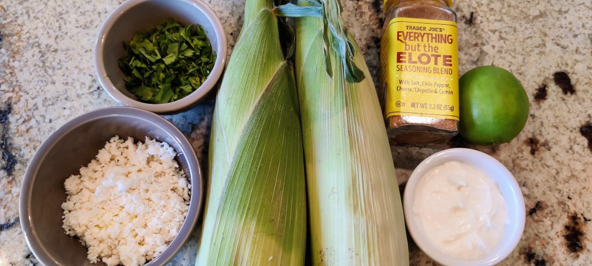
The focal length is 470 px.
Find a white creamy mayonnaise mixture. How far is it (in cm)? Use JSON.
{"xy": [461, 210], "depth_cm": 29.3}
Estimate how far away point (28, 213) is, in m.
0.267
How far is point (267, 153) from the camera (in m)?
0.277
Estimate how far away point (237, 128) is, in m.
0.278
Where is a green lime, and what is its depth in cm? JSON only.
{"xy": [491, 105], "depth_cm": 29.5}
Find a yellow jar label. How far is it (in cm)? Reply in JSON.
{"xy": [421, 68], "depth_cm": 29.5}
